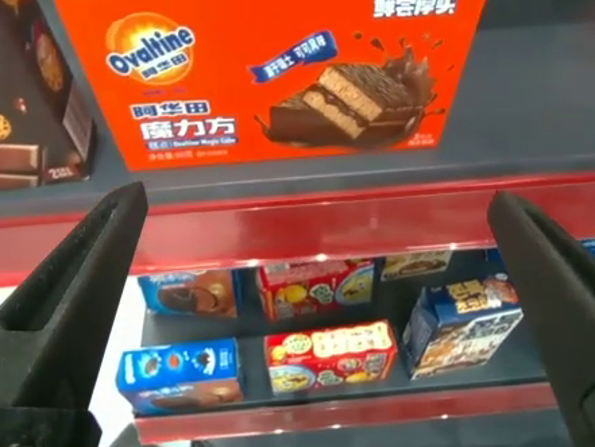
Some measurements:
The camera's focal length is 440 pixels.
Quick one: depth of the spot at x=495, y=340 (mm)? 510 mm
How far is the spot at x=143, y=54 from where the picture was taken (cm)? 19.1 cm
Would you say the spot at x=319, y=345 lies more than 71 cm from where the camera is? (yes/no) no
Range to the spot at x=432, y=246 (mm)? 255 mm
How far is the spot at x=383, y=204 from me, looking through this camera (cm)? 24.2 cm
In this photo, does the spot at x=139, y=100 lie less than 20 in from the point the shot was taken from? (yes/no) yes
